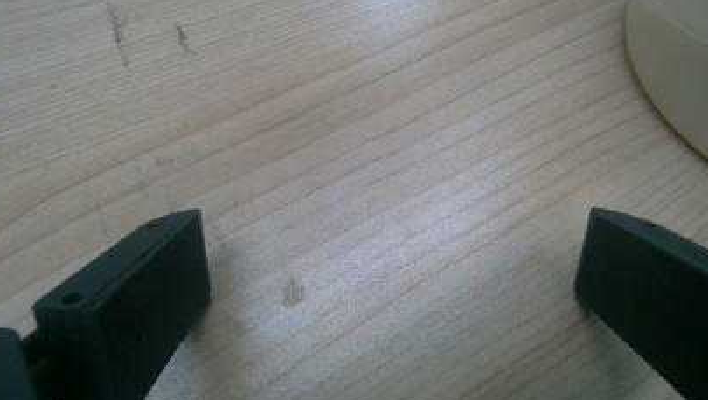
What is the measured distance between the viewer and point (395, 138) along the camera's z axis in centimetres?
12.0

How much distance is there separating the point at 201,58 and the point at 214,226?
65mm

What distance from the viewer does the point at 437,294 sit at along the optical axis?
100 mm

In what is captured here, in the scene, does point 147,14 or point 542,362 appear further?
point 147,14

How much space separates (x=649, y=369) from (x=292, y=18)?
6.06 inches

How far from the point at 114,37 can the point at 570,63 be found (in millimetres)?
165

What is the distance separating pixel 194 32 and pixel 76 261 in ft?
0.290

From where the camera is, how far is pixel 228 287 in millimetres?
100

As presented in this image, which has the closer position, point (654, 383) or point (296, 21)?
point (654, 383)

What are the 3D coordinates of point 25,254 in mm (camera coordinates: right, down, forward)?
(-91, 15, 103)

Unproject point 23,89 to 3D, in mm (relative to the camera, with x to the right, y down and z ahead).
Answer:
(-112, -37, 127)

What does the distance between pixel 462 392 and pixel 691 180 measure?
0.095 metres

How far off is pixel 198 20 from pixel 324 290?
0.371 ft

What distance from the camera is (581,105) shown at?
0.126 metres

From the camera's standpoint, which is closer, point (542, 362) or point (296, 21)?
point (542, 362)

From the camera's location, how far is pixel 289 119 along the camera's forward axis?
12.3cm

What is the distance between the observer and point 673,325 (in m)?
0.064

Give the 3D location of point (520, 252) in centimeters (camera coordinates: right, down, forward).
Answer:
(4.6, 1.4, 10.5)

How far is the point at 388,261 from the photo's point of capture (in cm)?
10.4

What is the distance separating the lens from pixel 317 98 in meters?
0.127

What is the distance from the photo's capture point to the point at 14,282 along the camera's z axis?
100 mm
